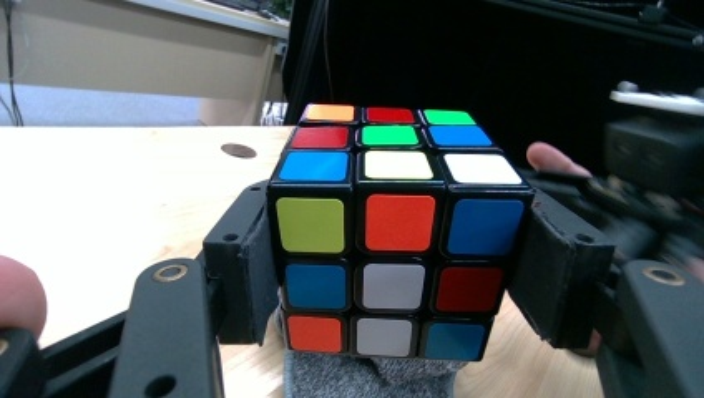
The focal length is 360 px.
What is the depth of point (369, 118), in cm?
12.2
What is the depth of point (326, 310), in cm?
9.7
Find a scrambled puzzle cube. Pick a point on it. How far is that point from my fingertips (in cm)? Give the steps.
Where the fingertips would meet: pixel (384, 219), depth ≈ 11.2 cm
Scrambled puzzle cube: pixel (399, 241), depth ≈ 8.6 cm
Ahead = object depth − fingertip depth = 8.6 − 11.2 = -2.6 cm
Right of the fingertips ≈ 0.1 cm
Down from the fingertips ≈ 0.4 cm
Straight-line distance = √(ahead² + right² + down²) = √((-2.6)² + 0.1² + 0.4²) = 2.6 cm
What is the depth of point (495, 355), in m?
0.30
